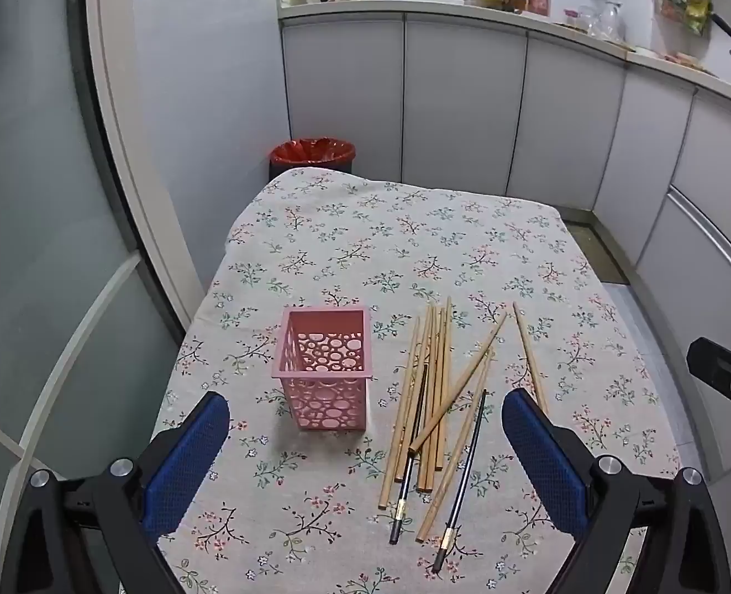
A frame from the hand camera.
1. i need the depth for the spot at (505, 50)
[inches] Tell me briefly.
The spot at (505, 50) lies at roughly 31.6 in from the camera.
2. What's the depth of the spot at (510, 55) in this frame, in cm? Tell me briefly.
From where the picture was taken, the spot at (510, 55) is about 81.0 cm away.
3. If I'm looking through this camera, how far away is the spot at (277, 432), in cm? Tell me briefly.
Relative to the camera, the spot at (277, 432) sits at a depth of 31.1 cm.
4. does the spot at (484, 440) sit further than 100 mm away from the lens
yes
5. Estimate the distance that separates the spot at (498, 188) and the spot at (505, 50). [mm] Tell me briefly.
Taking depth into account, the spot at (498, 188) and the spot at (505, 50) are 514 mm apart.
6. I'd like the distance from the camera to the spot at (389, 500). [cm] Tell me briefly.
Measured from the camera, the spot at (389, 500) is 26.0 cm away.
